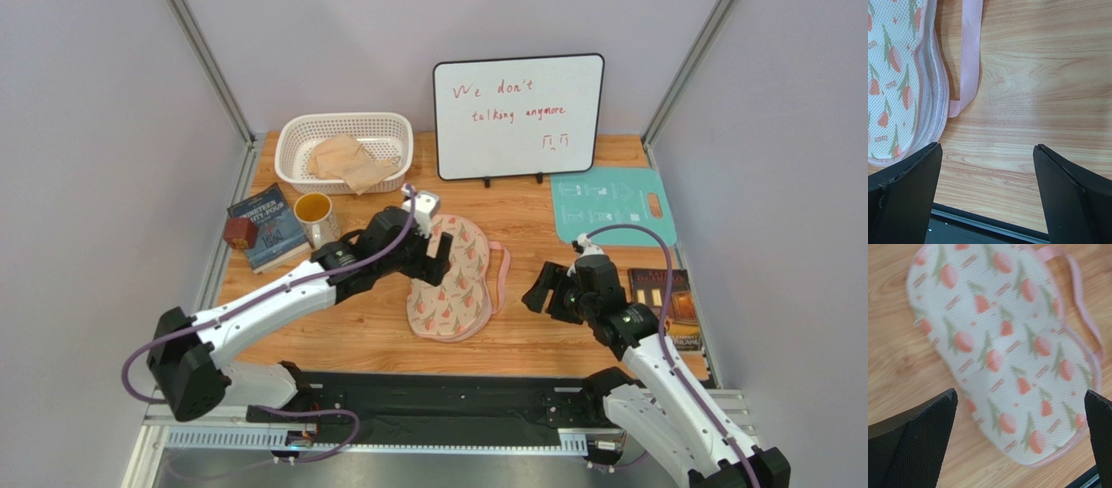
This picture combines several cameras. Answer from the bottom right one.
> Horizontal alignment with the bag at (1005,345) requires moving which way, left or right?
Pretty sure it's left.
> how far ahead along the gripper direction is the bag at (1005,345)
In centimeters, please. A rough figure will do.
13 cm forward.
